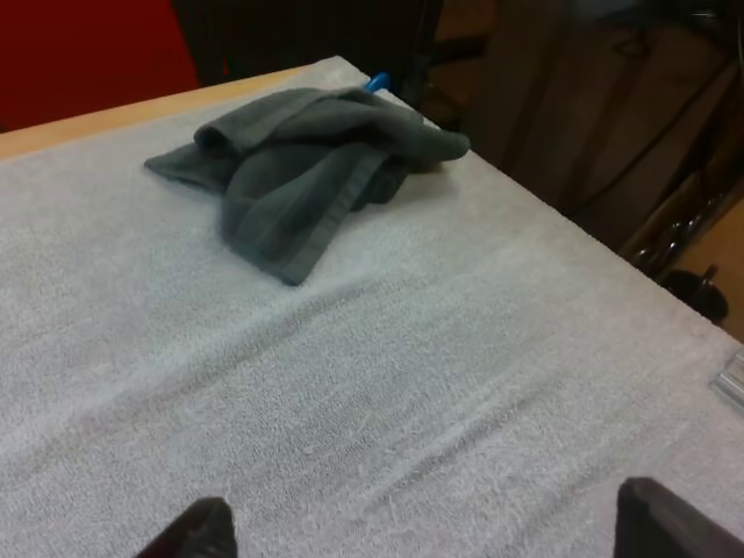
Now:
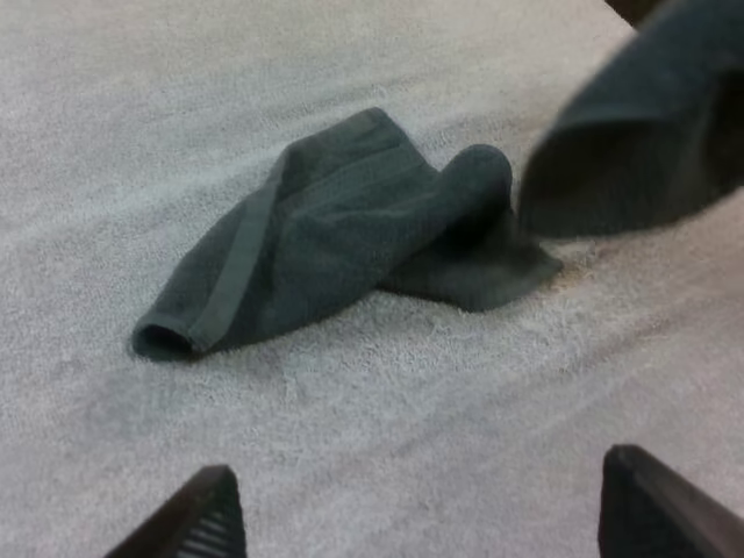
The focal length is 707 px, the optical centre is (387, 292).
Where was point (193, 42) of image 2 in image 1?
[61, 245]
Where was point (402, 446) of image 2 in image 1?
out of view
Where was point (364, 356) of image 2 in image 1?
out of view
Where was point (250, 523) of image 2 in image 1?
out of view
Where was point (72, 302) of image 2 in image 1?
out of view
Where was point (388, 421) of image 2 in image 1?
out of view
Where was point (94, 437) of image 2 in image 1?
out of view
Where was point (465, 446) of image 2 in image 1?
out of view
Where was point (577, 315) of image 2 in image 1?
[510, 476]
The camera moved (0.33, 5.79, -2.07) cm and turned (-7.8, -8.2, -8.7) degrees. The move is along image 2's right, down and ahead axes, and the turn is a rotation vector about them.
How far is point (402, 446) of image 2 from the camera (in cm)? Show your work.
Same point in image 1: out of view, so can't triangulate
Estimated depth ≈ 41.0 cm
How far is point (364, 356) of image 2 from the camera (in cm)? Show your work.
Same point in image 1: out of view, so can't triangulate
Estimated depth ≈ 43.5 cm
